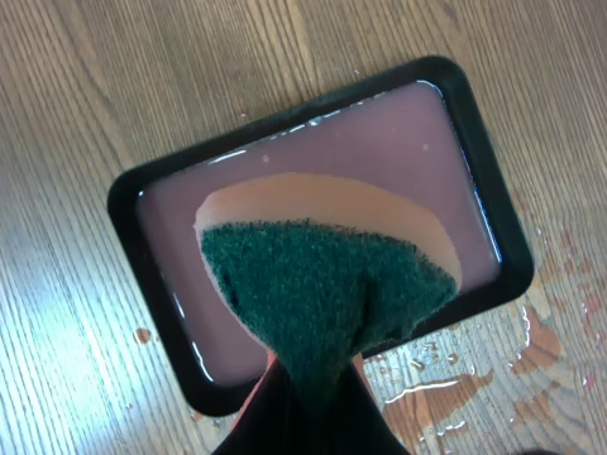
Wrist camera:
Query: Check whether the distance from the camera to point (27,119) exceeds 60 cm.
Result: no
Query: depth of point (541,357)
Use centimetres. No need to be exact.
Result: 34 cm
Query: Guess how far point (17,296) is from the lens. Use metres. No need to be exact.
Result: 0.32 m
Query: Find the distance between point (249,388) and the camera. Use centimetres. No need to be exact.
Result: 32 cm
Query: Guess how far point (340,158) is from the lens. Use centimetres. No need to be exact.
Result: 32 cm
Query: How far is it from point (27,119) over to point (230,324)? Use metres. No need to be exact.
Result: 0.23 m
